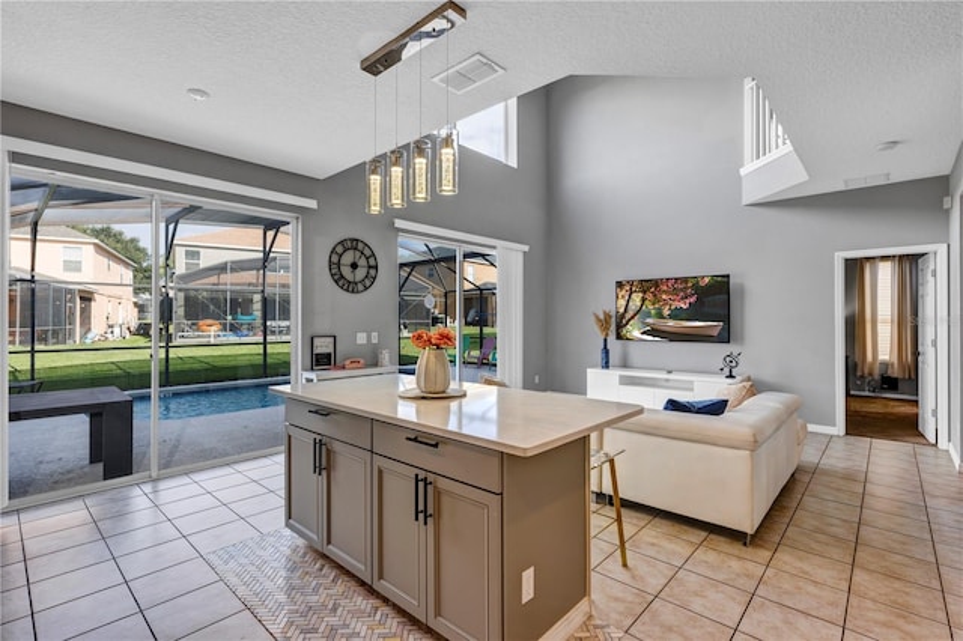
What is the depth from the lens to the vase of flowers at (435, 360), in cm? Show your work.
Opposite edges: (432, 328), (441, 394)
Physical span across the line of sight ≈ 34.3 cm
Span in the image = √((441 - 432)² + (394 - 328)²) = 67 px
Focal length ≈ 470 px
Depth = focal length · physical span / span in the image = 470 · 34.3 / 67 = 240.6 cm
